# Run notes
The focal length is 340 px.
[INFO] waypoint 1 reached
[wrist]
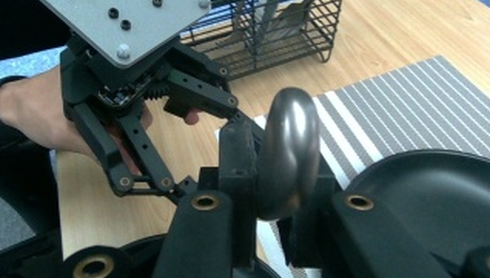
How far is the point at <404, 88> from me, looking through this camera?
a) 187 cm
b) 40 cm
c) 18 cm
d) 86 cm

b)

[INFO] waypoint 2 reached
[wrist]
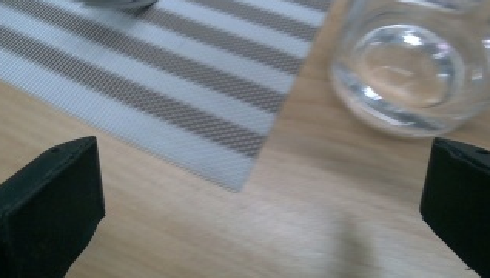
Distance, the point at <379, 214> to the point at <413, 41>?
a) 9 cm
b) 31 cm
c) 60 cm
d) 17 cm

a)

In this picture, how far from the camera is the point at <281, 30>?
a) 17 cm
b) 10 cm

a)

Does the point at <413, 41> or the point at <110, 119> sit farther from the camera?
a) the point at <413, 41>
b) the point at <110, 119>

a)

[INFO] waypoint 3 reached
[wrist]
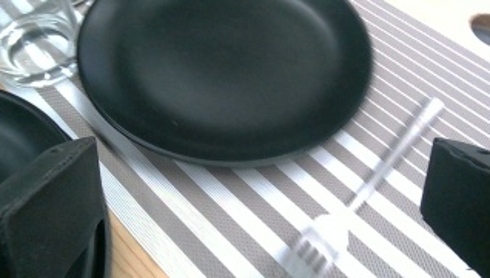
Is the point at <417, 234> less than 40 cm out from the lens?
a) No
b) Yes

b)

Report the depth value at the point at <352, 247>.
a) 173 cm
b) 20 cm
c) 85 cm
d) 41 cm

b)

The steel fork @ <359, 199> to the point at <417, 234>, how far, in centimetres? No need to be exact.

4 cm

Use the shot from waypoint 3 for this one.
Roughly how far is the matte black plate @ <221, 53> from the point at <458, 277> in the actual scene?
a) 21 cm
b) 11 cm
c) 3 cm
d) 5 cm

a)

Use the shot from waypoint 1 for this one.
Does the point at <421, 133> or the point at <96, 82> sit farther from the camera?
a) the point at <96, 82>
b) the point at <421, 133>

b)

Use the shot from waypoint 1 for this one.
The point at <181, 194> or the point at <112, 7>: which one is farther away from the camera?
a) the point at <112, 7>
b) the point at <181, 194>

b)

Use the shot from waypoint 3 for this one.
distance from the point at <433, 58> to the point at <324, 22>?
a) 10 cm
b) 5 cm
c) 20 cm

a)

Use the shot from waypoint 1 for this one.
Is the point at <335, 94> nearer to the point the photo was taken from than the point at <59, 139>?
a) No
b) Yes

a)

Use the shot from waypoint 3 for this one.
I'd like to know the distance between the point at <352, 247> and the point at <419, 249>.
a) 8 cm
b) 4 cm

b)

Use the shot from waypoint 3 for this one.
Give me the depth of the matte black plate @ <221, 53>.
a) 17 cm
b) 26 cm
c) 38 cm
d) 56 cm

b)

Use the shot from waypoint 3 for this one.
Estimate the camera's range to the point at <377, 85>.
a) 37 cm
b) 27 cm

b)

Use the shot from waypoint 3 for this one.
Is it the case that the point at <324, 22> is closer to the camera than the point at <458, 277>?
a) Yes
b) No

b)

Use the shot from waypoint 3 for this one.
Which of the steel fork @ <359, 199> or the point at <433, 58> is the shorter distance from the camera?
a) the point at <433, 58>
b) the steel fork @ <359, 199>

b)

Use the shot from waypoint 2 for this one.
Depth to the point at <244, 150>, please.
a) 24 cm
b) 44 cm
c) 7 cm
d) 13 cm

d)

